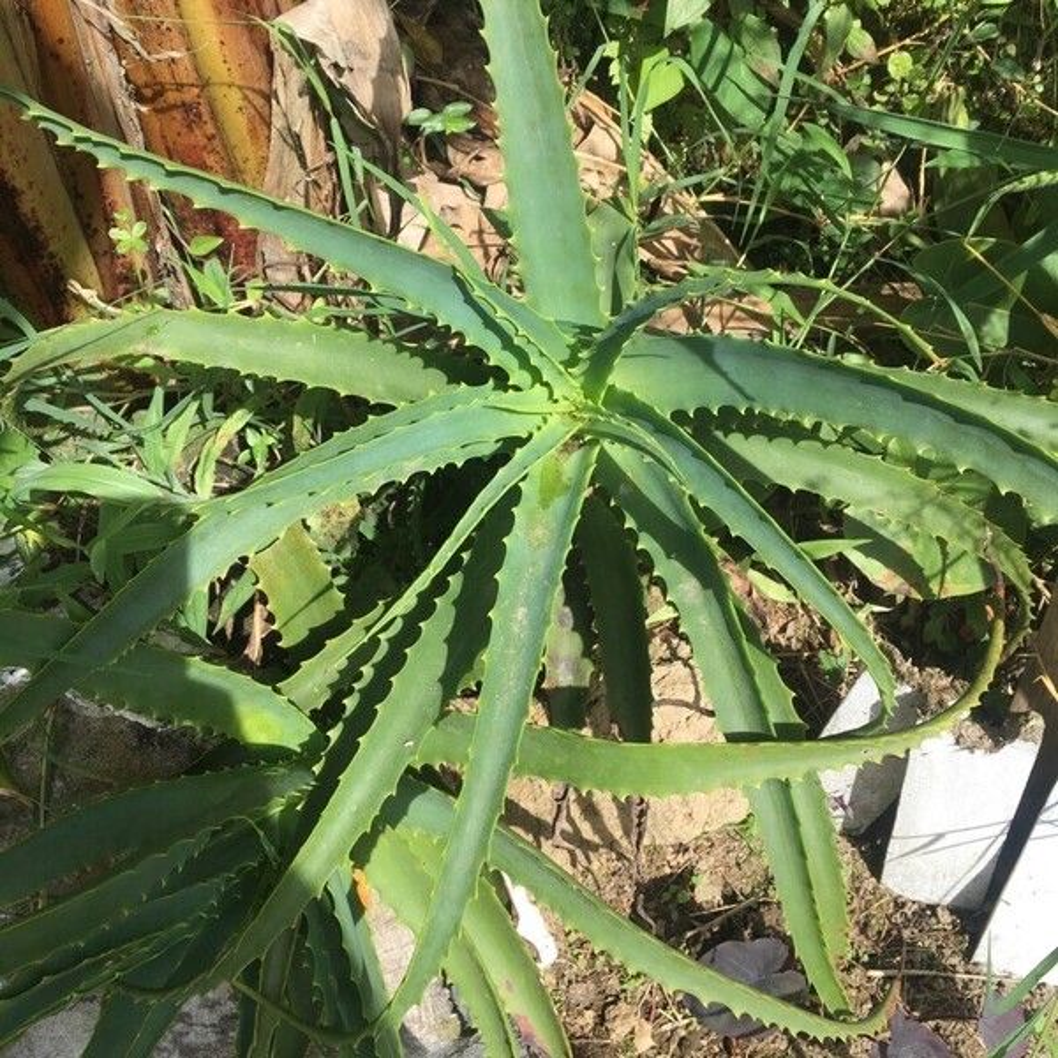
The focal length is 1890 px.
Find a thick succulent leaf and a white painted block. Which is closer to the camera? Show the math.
Thick succulent leaf: at (692, 757), depth ≈ 123.1 cm
White painted block: at (954, 820), depth ≈ 150.5 cm
Comparison: 123.1 < 150.5
Closer: thick succulent leaf
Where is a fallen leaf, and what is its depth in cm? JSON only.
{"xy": [752, 974], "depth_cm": 148.3}
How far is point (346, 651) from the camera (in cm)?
134.5
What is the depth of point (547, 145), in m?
1.247
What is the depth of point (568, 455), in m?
1.275
